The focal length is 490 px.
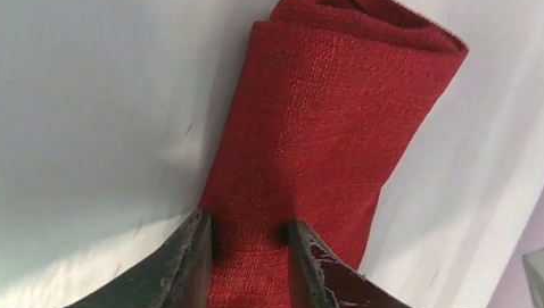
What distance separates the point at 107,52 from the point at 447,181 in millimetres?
277

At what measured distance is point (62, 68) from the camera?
0.338 feet

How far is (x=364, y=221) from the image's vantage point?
194 mm

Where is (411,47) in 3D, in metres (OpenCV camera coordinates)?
(0.040, -0.031, 0.143)

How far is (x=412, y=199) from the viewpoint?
0.298 m

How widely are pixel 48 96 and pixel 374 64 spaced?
0.084m

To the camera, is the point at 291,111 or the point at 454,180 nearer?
the point at 291,111

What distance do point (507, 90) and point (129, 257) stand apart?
1.005 ft

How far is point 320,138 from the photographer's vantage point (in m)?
0.139

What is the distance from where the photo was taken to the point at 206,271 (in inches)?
4.95

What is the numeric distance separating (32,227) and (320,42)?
83 mm

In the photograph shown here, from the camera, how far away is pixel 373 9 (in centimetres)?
14.8

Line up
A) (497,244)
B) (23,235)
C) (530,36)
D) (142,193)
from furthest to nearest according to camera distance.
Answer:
(497,244) > (530,36) > (142,193) > (23,235)

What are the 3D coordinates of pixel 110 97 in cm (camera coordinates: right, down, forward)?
(-3.8, -1.3, 11.4)

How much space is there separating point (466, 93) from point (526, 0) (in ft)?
0.236

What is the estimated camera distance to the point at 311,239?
12.1 cm

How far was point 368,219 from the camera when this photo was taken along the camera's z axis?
201mm

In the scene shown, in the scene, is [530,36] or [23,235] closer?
[23,235]

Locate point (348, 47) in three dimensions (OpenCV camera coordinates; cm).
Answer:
(2.0, -2.8, 12.9)

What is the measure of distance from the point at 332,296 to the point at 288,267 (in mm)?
68

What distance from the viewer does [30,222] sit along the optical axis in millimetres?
111

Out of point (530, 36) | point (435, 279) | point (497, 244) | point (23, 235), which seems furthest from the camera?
point (497, 244)

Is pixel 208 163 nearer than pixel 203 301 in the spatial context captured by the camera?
No
